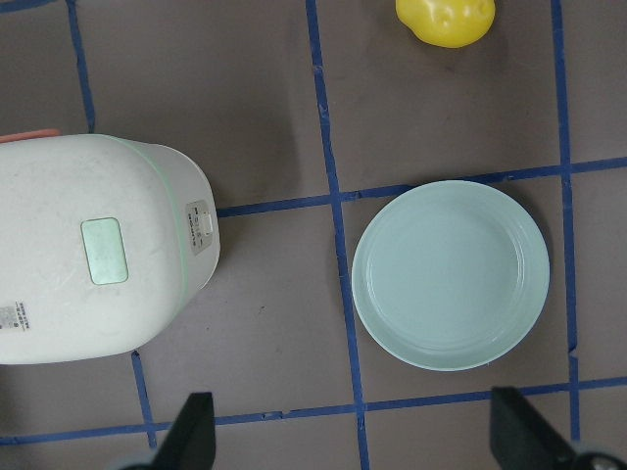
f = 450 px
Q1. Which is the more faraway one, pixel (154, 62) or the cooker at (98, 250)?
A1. pixel (154, 62)

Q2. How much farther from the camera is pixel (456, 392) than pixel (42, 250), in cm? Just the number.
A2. 20.1

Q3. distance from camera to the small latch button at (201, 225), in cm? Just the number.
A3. 38.8

